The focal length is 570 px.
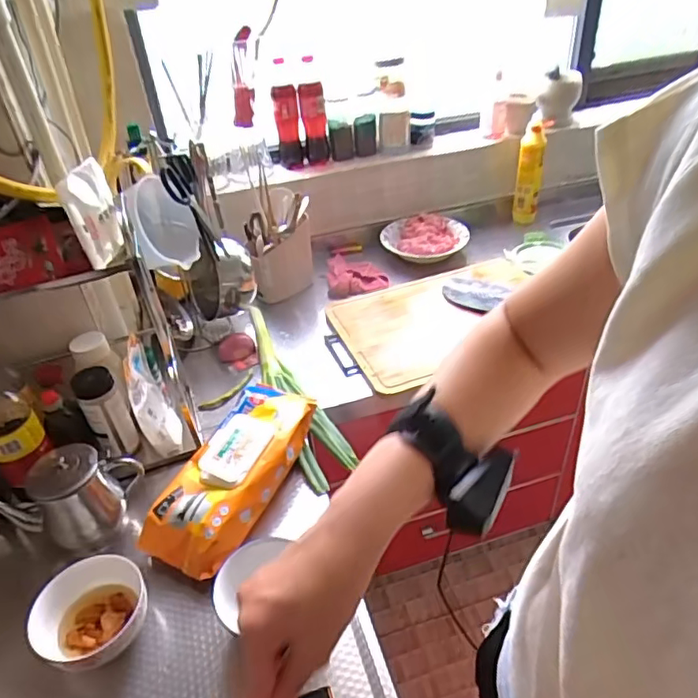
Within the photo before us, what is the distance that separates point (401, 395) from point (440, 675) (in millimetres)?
742

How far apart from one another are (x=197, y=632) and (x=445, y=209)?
1.168 metres

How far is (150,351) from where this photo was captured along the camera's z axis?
93.1 centimetres

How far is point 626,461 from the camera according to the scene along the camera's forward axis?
0.246 metres

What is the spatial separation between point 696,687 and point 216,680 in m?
0.560

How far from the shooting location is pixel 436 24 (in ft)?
3.722

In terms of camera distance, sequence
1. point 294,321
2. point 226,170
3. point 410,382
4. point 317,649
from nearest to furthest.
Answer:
point 317,649 → point 410,382 → point 294,321 → point 226,170

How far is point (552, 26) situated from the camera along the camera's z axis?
144.3cm

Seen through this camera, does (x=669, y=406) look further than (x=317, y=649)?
No

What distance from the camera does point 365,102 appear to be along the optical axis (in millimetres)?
1421

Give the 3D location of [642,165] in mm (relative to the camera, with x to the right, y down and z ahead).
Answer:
(158, -99, 308)

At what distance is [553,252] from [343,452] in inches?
30.22

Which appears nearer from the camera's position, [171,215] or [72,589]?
[72,589]

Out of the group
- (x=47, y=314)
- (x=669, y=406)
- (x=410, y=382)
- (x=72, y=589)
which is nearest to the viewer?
(x=669, y=406)

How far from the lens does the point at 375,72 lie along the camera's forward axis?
135.6cm

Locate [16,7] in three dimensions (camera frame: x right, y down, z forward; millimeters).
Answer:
(-431, -443, 743)

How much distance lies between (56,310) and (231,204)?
0.604m

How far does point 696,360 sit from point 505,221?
1368 millimetres

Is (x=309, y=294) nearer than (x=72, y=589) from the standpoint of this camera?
No

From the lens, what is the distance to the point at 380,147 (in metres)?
1.435

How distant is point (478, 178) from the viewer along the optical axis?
1.496 m

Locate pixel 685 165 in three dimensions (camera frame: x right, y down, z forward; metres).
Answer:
(0.145, -0.079, 0.246)

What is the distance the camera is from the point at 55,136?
80.5cm
